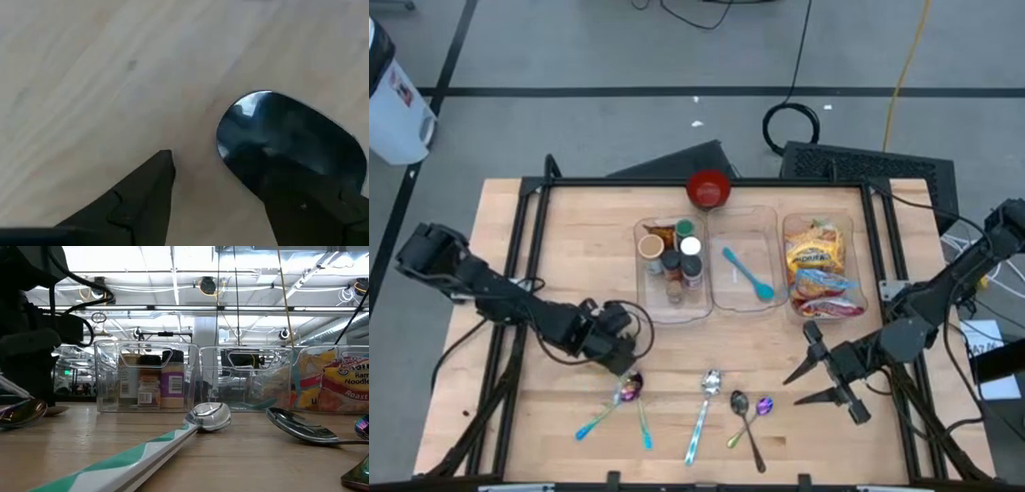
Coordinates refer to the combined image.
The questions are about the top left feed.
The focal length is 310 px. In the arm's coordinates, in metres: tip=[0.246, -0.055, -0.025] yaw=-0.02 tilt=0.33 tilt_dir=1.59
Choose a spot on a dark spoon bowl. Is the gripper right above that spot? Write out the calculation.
Dark spoon bowl: at (289, 142)
Going straight down, the gripper lands at: (211, 159)
Offset right in the image: about 0.022 m
Offset up in the image: about 0.007 m
Image right, in the arm's axes = (cos(yaw), sin(yaw)) = (cos(-0.02), sin(-0.02)) = (1.000, -0.020)
Image up, in the arm's axes = (-sin(yaw), cos(yaw)) = (0.020, 1.000)
Move = offset right * image right + offset up * image up = 0.022 * (1.000, -0.020) + 0.007 * (0.020, 1.000) = (0.022, 0.007) m
Target = tip + move = (0.246, -0.055) + (0.022, 0.007) = (0.268, -0.048) m
Length of the move = sqrt(0.022^2 + 0.007^2) = 0.023 m
Lined up (within 0.02 m)? 0.023 >= 0.02, so no
